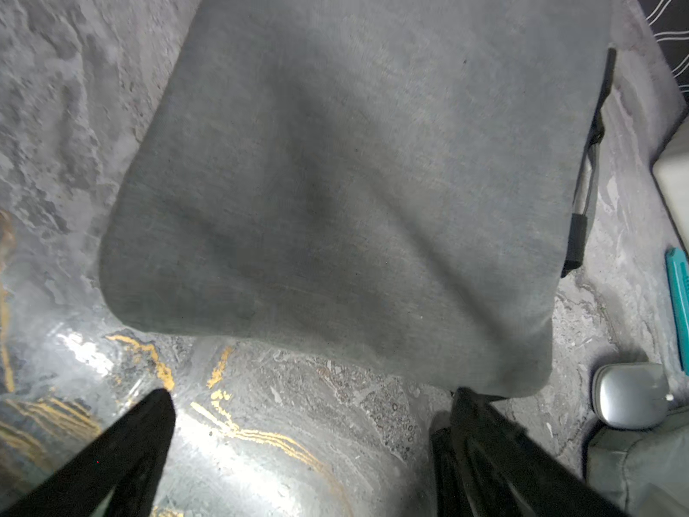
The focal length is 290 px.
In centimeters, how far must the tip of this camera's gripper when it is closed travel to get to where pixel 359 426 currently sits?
12.3

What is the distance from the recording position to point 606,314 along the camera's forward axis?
0.328m

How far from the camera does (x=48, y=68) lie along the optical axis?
0.127 meters

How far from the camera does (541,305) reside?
0.742 ft

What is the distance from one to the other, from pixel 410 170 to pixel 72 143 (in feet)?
0.602

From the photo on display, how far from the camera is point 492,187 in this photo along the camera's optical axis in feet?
0.671

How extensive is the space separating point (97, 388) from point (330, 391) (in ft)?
0.425

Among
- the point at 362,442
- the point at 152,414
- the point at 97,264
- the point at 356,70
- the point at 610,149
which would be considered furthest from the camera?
the point at 610,149

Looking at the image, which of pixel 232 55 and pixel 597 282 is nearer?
pixel 232 55

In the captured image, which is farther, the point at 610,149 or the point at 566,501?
the point at 610,149

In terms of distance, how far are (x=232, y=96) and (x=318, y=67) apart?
5.1cm

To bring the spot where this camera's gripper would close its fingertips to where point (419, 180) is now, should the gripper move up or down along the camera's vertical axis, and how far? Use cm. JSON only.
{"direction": "up", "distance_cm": 9.3}

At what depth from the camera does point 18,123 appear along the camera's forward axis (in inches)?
4.80

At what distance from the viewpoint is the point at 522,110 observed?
220 mm

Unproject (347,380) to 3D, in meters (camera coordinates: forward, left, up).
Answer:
(0.199, -0.001, -0.077)

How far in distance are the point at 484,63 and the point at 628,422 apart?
0.344 metres

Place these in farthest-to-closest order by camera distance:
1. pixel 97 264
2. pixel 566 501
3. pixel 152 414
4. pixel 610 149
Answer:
pixel 610 149, pixel 97 264, pixel 152 414, pixel 566 501

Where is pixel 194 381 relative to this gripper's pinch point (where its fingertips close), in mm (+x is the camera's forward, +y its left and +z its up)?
(60, 75, -17)

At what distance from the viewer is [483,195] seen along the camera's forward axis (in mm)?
201

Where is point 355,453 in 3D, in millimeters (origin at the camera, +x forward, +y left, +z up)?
(200, -6, -123)

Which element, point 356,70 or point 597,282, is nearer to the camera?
point 356,70

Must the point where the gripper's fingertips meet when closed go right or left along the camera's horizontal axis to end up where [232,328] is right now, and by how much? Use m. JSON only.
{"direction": "left", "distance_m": 0.055}

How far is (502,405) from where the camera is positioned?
10.13 inches

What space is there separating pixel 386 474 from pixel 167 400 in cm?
15.5

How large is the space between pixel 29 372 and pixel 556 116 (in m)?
0.365

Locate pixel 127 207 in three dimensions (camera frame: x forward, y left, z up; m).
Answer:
(0.142, 0.116, 0.026)

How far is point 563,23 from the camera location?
0.246 m
